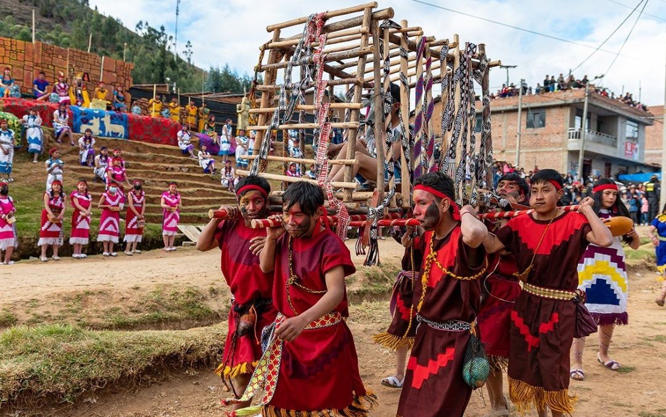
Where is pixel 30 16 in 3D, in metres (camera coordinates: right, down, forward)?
(-30.54, -19.30, 51.88)

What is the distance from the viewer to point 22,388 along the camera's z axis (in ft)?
13.0

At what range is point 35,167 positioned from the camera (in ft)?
47.8

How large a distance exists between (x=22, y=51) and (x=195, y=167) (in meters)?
8.59

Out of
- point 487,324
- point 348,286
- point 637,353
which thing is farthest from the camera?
point 348,286

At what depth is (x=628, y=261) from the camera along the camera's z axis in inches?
513

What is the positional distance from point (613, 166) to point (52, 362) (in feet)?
128

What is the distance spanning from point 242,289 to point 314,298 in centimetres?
74

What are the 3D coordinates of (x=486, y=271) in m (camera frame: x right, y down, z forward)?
(0.98, 0.40, 3.29)

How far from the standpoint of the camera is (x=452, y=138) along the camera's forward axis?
4508 mm

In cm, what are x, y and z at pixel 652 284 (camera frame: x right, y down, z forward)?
(704, 167, 1133)

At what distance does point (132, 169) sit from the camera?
16.4 metres

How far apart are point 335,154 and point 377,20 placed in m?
1.15

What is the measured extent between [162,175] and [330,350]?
49.1 ft

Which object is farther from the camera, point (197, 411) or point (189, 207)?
point (189, 207)

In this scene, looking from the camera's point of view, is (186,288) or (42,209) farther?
(42,209)

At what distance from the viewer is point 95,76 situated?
74.0 feet

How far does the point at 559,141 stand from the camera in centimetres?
3169

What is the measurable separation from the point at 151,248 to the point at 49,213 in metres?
2.92

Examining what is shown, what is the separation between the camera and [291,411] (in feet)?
10.2

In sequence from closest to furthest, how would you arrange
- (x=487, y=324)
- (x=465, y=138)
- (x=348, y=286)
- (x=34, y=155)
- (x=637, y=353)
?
(x=487, y=324)
(x=465, y=138)
(x=637, y=353)
(x=348, y=286)
(x=34, y=155)

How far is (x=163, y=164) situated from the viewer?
17797 millimetres

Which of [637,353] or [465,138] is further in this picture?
[637,353]
